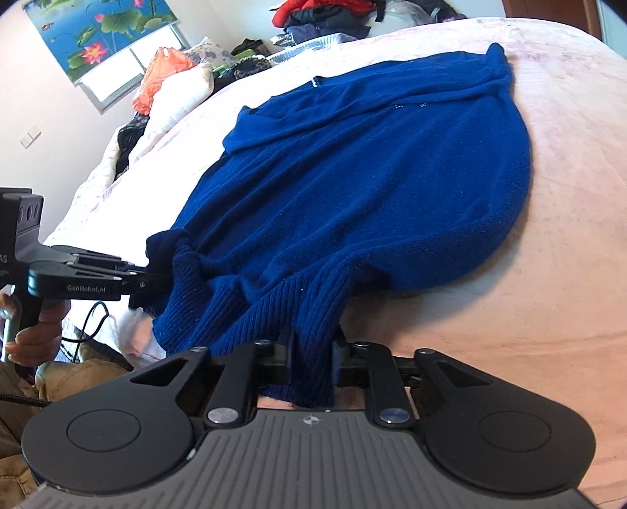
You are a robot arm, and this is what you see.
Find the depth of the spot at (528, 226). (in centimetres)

14.6cm

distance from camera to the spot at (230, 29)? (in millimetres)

2302mm

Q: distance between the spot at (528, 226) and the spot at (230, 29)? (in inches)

134.1in

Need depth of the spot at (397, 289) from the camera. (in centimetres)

14.2cm

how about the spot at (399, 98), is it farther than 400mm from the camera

No

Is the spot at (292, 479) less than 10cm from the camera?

Yes

